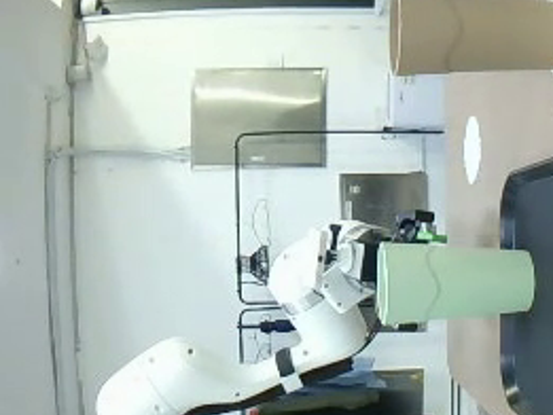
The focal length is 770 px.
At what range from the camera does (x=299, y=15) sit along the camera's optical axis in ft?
15.184

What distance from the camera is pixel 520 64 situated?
67.4 cm

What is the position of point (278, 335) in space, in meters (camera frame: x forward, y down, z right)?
(4.369, 0.730, 0.008)

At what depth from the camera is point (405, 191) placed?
4.466 meters

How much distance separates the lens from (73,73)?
14.761ft

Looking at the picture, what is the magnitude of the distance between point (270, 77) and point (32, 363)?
212.0 cm

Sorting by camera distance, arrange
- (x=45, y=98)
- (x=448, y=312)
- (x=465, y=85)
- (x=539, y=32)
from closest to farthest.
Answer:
(x=539, y=32) → (x=448, y=312) → (x=465, y=85) → (x=45, y=98)

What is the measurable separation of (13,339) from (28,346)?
216 mm

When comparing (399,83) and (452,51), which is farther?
(399,83)

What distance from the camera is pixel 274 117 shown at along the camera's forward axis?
4.545 meters

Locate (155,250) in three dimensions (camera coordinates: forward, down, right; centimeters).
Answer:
(448.6, 24.2, -71.0)

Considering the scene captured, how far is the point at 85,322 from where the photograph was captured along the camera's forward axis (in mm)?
4459

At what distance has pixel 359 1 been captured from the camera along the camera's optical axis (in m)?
4.625

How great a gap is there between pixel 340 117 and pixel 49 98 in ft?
5.511

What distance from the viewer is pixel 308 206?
14.683 feet

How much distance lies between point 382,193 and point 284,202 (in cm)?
56.9

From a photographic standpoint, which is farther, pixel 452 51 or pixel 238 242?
pixel 238 242

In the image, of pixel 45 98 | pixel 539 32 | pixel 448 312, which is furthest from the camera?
pixel 45 98

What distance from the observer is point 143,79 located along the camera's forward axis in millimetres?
4604

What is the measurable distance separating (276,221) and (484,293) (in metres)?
3.723

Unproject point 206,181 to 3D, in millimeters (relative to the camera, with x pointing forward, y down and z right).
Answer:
(4518, -161, -411)

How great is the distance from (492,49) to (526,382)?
35.6 cm
